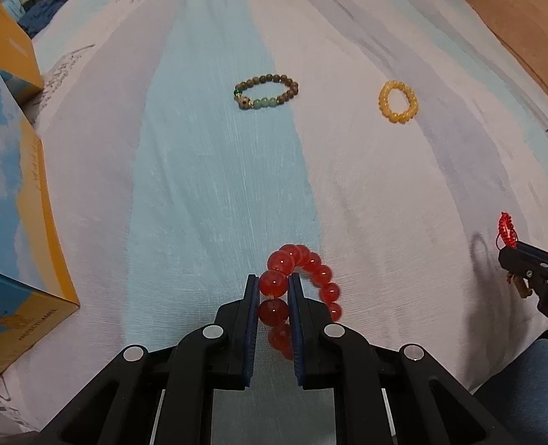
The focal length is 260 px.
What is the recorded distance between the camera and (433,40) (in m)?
0.417

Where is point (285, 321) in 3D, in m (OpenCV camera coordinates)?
(0.005, 0.046, 0.114)

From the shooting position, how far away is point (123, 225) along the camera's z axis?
176mm

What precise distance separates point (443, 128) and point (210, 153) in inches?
10.54

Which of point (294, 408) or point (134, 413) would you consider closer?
point (134, 413)

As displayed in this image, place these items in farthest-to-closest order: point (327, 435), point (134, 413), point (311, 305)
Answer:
point (327, 435)
point (311, 305)
point (134, 413)

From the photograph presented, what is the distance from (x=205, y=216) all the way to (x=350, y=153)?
135mm

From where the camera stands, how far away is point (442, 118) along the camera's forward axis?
0.259 m

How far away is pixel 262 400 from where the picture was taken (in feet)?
0.449

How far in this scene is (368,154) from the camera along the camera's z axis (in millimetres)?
219

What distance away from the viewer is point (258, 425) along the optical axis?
0.129 metres

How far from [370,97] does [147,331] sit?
0.311 metres

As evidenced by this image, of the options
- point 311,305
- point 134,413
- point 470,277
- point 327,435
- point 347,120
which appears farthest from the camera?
point 347,120

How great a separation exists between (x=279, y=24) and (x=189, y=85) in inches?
9.20

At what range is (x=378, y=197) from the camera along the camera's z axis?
0.660ft

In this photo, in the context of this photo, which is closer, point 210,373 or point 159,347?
point 210,373

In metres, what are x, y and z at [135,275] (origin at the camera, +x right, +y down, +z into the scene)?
(-0.098, 0.038, 0.162)

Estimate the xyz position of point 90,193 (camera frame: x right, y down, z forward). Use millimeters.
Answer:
(-161, -25, 184)

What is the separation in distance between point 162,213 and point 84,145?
0.440ft

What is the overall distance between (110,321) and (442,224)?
279 mm

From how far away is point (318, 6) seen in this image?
41.4 centimetres

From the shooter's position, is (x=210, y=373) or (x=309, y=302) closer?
(x=210, y=373)

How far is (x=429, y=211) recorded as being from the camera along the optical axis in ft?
0.656
